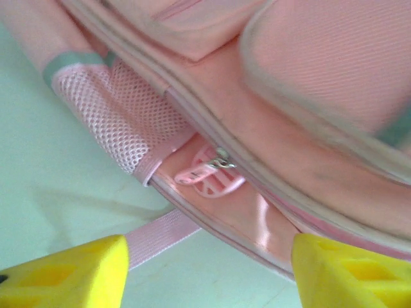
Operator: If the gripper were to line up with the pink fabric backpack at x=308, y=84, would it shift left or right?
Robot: right
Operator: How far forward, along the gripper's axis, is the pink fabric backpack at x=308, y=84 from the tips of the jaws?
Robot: about 7.9 cm
